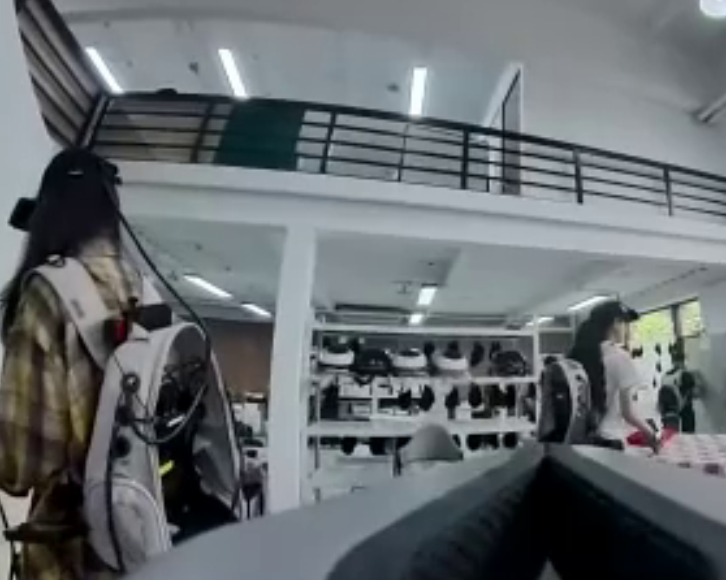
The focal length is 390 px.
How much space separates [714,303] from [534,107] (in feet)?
12.41

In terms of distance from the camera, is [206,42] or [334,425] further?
[206,42]

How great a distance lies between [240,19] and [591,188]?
4623 millimetres

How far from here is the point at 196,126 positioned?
13.311 feet

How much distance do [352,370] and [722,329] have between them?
4807 millimetres

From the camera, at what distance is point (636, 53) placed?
3.82 metres

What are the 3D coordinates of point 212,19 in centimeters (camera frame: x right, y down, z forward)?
(-208.5, -312.3, 442.4)

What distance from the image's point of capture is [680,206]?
3.56 metres

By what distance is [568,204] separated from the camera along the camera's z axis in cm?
335.4

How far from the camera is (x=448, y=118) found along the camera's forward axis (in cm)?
623.3

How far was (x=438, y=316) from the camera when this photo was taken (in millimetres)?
7235

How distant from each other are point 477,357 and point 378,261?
1.64 metres

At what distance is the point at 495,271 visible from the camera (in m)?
4.50

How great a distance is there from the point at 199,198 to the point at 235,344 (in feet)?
14.26

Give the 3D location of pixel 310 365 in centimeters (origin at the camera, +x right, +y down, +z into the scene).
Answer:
(-45.4, 64.2, 358.6)

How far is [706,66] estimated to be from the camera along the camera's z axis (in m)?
3.69

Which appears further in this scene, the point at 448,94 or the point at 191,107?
the point at 448,94

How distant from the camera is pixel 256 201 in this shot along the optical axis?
3.63m

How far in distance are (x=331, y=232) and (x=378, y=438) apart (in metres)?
1.90

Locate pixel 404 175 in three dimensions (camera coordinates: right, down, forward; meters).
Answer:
(0.396, -1.208, 4.124)

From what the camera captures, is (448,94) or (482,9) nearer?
(482,9)
